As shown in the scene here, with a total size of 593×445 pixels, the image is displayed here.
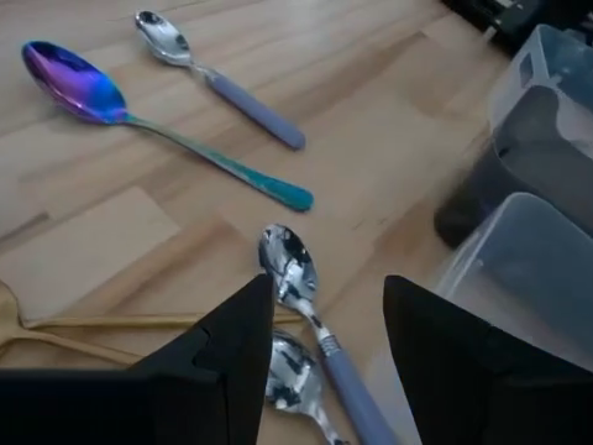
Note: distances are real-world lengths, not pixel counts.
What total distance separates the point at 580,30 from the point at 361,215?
47.1 centimetres

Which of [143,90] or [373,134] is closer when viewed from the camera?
[143,90]

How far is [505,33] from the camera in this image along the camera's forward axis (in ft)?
1.76

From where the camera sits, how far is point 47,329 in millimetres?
190

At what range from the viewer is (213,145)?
0.29 m

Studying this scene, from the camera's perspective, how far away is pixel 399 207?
317 mm

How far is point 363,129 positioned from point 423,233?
109mm

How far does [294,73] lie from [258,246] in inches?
7.57

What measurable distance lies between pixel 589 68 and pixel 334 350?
0.50 metres

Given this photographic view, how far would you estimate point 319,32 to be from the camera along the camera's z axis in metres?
0.42

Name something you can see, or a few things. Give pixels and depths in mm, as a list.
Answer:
- silver spoon [289,267]: 238 mm

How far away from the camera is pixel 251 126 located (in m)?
0.31

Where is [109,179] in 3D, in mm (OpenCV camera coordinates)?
(-115, -26, 245)

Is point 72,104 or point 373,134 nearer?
point 72,104

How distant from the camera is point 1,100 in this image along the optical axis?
25.0cm

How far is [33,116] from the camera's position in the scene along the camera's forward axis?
25.1 centimetres

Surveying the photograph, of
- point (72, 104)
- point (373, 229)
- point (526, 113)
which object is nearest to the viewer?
point (72, 104)

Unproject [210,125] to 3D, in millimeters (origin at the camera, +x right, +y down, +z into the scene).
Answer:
(-64, -72, 299)
